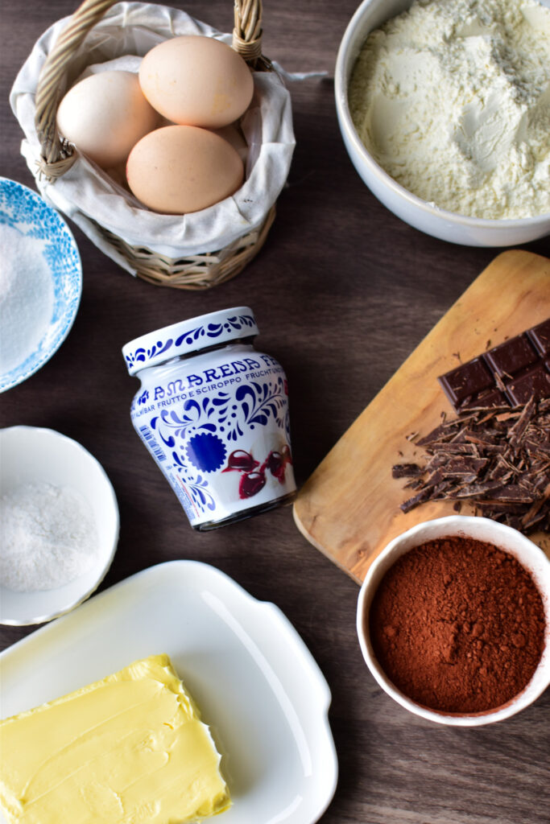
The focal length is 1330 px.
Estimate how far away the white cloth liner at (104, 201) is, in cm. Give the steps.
Edges: (152, 3), (152, 282)
Real span ≈ 12.9 cm
Span in pixels = 282 - 3 = 279 px
Distance = focal length · real span / span in pixels = 1330 · 12.9 / 279 = 61.5 cm
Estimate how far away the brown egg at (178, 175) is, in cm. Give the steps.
Edges: (126, 169), (243, 169)
Real span ≈ 5.3 cm
Span in pixels = 243 - 126 = 117 px
Distance = focal length · real span / span in pixels = 1330 · 5.3 / 117 = 60.2 cm
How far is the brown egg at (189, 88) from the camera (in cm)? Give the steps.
Edges: (139, 82), (253, 82)
Real span ≈ 5.1 cm
Span in pixels = 253 - 139 = 114 px
Distance = focal length · real span / span in pixels = 1330 · 5.1 / 114 = 59.5 cm
